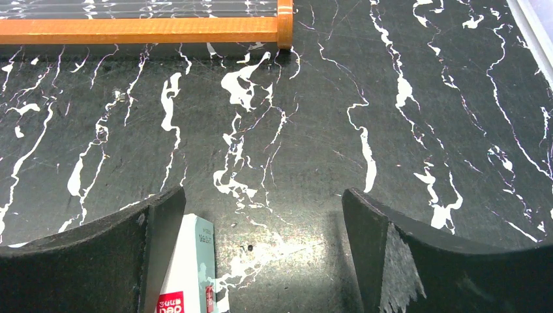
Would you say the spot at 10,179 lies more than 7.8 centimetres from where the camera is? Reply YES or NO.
YES
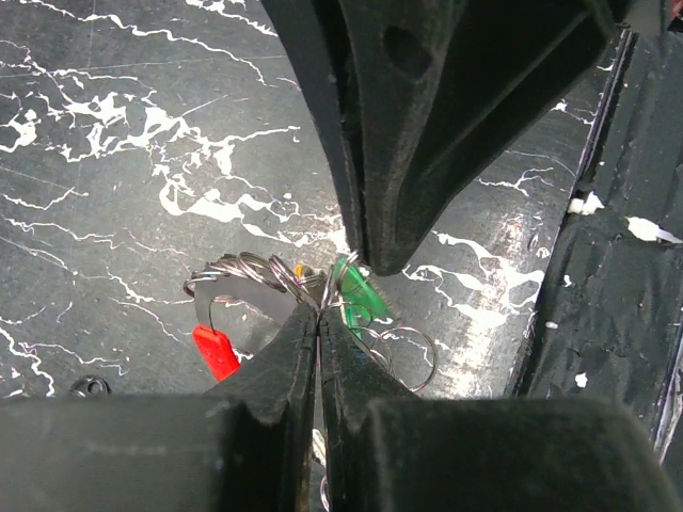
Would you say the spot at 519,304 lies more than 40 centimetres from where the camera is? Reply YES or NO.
NO
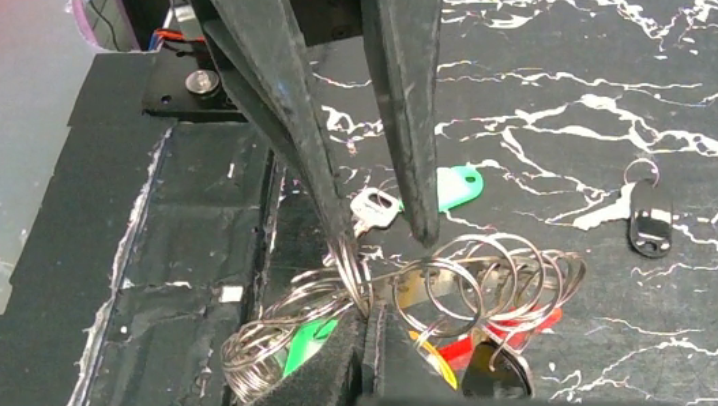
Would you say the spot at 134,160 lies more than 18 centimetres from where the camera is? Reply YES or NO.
YES
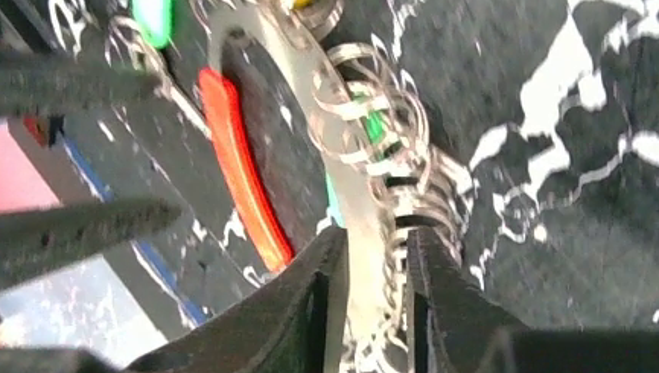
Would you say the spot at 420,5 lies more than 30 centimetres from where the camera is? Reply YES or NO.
NO
